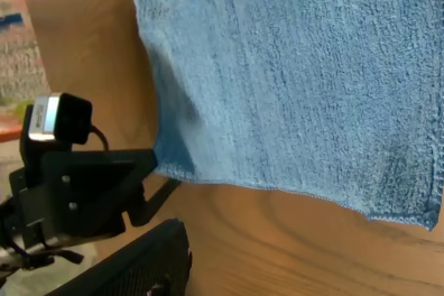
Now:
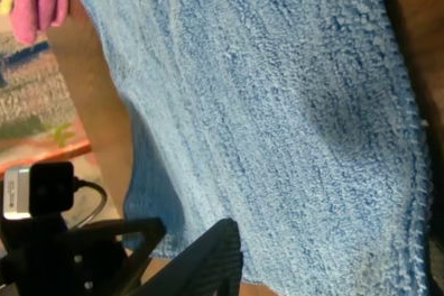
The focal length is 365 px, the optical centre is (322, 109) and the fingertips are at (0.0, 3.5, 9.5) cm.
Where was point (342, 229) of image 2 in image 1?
[373, 108]
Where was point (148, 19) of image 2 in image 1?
out of view
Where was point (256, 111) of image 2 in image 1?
[314, 27]
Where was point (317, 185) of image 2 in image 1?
[360, 77]
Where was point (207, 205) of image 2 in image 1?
[228, 128]
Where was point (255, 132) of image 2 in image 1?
[309, 45]
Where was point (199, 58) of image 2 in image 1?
out of view
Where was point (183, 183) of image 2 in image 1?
[201, 114]
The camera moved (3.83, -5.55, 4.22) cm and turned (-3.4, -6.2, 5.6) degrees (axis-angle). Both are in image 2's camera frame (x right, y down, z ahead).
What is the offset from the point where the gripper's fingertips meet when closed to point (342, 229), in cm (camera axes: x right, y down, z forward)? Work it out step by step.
Same point in image 1: (373, 108)
Lens distortion: small
Corrected for the turn = (373, 108) rotated by (3.4, 6.2, -5.6) degrees = (413, 79)
Parallax in y = 79 - 229 = -150 px
Pixels from centre = 79 - 109 = -30 px
Depth = (focal length * move down - pixels from centre * move ahead) / parallax = (365 * (-5.55) - (-30) * 4.22) / (-150) = (-2025.75 - (-126.6)) / (-150) = -1899.15 / (-150) = 12.7 cm
Right of the camera = (x - centre x) * depth / focal length = (342 - 322) * 12.7 / 365 = 0.7 cm
Down from the camera = (y - centre y) * depth / focal length = (229 - 109) * 12.7 / 365 = 4.2 cm
From the fingertips = (right, down, depth) - fingertips = (0.7, 4.2, 12.7) - (0.0, 3.5, 9.5) = (0.7, 0.7, 3.2) cm
Is that point where the fingertips would close? no
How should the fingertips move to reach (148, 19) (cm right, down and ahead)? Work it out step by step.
Same point in image 1: out of view, so can't triangulate
Depth ~ 20.0 cm
Right of the camera = (x - centre x) * depth / focal length = (148 - 322) * 20.0 / 365 = -9.5 cm
Down from the camera = (y - centre y) * depth / focal length = (19 - 109) * 20.0 / 365 = -4.9 cm
From the fingertips = (right, down, depth) - fingertips = (-9.5, -4.9, 20.0) - (0.0, 3.5, 9.5) = (-9.5, -8.4, 10.5) cm
Is that point where the fingertips would close? no
